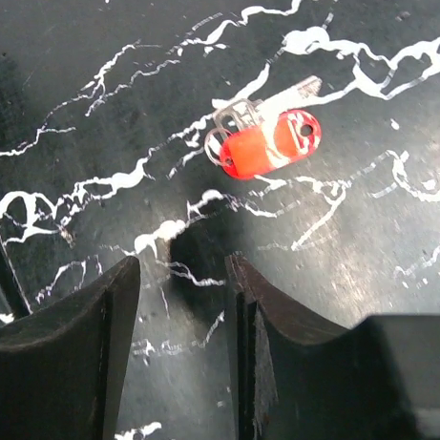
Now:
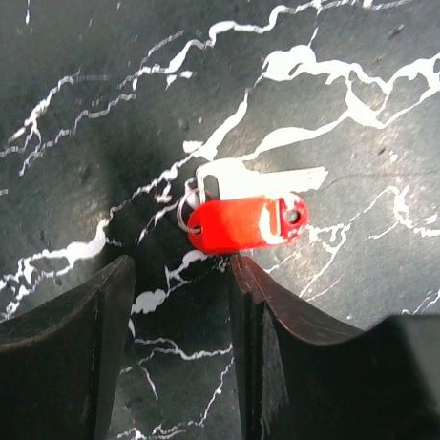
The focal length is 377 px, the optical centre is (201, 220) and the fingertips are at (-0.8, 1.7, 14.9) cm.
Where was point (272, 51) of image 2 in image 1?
[291, 30]
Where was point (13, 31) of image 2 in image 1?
[96, 9]
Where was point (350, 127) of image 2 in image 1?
[358, 96]
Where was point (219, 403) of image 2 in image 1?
[220, 330]
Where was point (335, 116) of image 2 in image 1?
[343, 86]
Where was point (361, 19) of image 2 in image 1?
[372, 7]
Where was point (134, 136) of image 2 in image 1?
[174, 92]
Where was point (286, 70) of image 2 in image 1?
[304, 46]
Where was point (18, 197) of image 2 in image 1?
[82, 133]
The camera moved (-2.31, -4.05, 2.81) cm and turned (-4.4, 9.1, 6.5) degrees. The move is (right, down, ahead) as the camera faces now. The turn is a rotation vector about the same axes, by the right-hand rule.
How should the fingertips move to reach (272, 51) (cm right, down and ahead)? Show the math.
In image 1: (291, 30)
Lens distortion: small
With the camera's turn undone = (291, 30) rotated by (4.4, -9.1, -6.5) degrees = (208, -9)
Disparity in x = 208 − 272 = -64 px
Pixels from centre = 208 − 201 = 7 px
Depth = (focal length × move right − pixels from centre × move ahead) / disparity = (377 × (-2.31) − 7 × 2.81) / (-64) = (-870.87 − 19.67) / (-64) = -890.54 / (-64) = 13.9 cm
Right of the camera = (x − centre x) × depth / focal length = (272 − 201) × 13.9 / 377 = 2.6 cm
Down from the camera = (y − centre y) × depth / focal length = (51 − 220) × 13.9 / 377 = -6.2 cm
From the fingertips = (right, down, depth) − fingertips = (2.6, -6.2, 13.9) − (-0.8, 1.7, 14.9) = (3.4, -7.9, -1.0) cm
Between the fingers? no
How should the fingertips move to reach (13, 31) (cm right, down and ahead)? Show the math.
In image 1: (96, 9)
Lens distortion: small
With the camera's turn undone = (96, 9) rotated by (4.4, -9.1, -6.5) degrees = (-8, -28)
Disparity in y = -28 − 31 = -59 px
Pixels from centre = -28 − 220 = -248 px
Depth = (focal length × move down − pixels from centre × move ahead) / disparity = (377 × (-4.05) − (-248) × 2.81) / (-59) = (-1526.85 − (-696.88)) / (-59) = -829.97 / (-59) = 14.1 cm
Right of the camera = (x − centre x) × depth / focal length = (13 − 201) × 14.1 / 377 = -7.0 cm
Down from the camera = (y − centre y) × depth / focal length = (31 − 220) × 14.1 / 377 = -7.1 cm
From the fingertips = (right, down, depth) − fingertips = (-7.0, -7.1, 14.1) − (-0.8, 1.7, 14.9) = (-6.2, -8.8, -0.8) cm
Between the fingers? no
